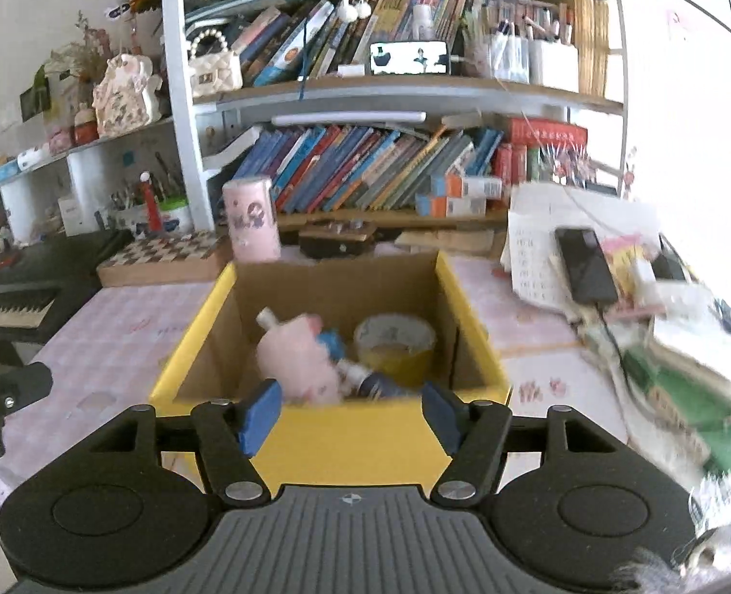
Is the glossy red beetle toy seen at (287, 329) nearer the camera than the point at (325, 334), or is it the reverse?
glossy red beetle toy not found
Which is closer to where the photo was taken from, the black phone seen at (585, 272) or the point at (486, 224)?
the black phone seen at (585, 272)
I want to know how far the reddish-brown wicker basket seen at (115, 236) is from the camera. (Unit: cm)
not in the image
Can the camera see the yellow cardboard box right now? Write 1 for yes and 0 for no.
1
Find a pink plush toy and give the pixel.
(300, 361)
